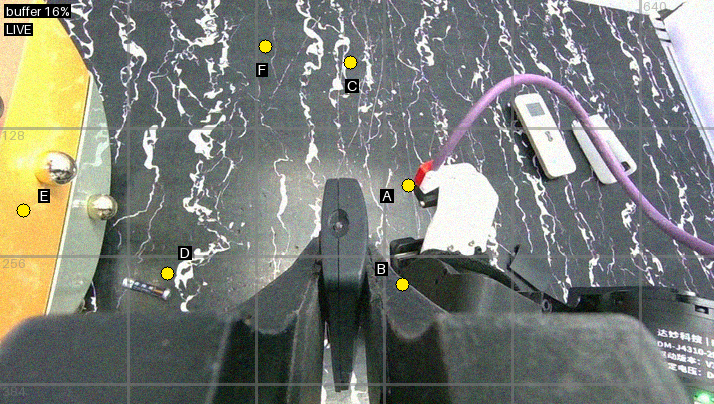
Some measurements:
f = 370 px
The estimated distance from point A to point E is 36 centimetres.
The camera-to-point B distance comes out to 10 centimetres.
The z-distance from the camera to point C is 50 centimetres.
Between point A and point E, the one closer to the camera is point E.
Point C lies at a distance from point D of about 35 centimetres.
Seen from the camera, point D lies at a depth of 36 centimetres.
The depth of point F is 47 centimetres.
